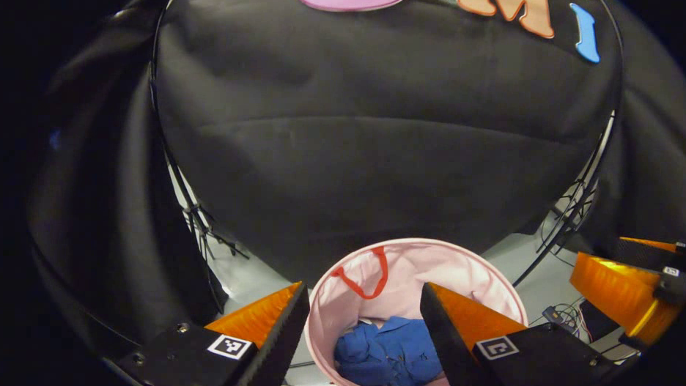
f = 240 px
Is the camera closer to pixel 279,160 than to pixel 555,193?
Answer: yes
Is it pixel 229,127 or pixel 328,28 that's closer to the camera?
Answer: pixel 328,28
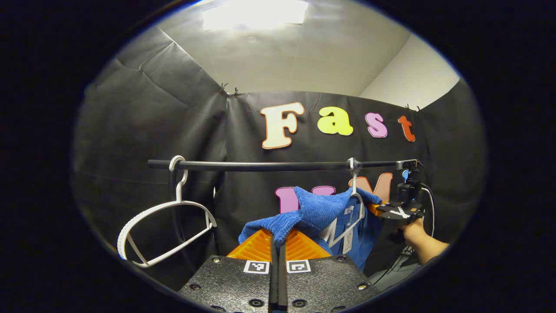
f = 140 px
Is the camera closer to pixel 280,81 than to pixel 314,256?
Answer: no
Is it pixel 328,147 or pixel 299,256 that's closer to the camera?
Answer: pixel 299,256
